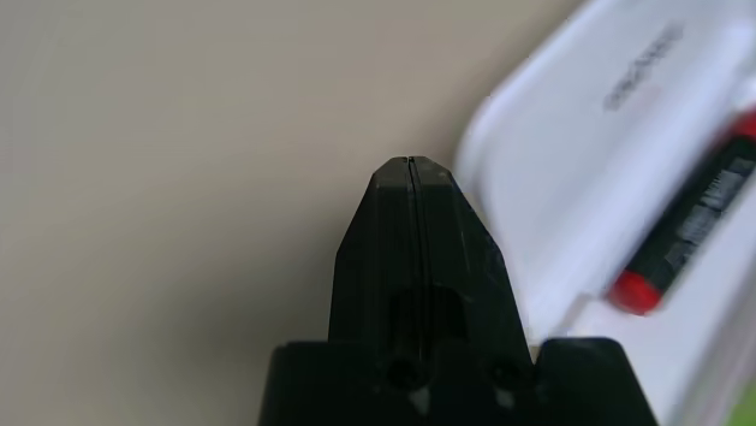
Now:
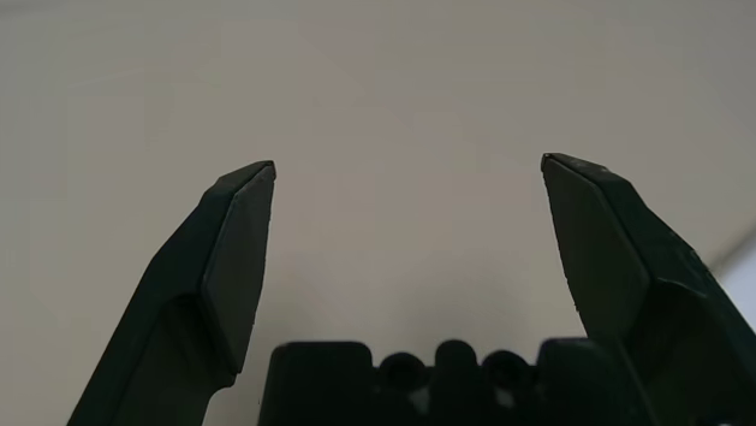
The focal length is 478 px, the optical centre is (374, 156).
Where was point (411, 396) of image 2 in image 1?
on the gripper
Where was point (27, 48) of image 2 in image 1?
out of view
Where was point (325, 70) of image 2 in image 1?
[18, 78]
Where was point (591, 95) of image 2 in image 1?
[423, 38]
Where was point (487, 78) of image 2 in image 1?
[278, 39]
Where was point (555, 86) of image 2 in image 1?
[375, 31]
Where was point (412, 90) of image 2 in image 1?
[167, 88]
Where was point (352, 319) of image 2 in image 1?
out of view
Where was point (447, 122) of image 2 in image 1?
[225, 136]
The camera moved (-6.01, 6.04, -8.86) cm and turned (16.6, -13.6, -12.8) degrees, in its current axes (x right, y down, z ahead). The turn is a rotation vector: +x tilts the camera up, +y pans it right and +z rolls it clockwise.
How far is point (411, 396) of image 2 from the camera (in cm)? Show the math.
In image 1: it moves with the camera, so can't triangulate
Depth by eye ≈ 6.0 cm
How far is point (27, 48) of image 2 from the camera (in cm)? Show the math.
In image 1: out of view, so can't triangulate
Depth by eye ≈ 32.8 cm
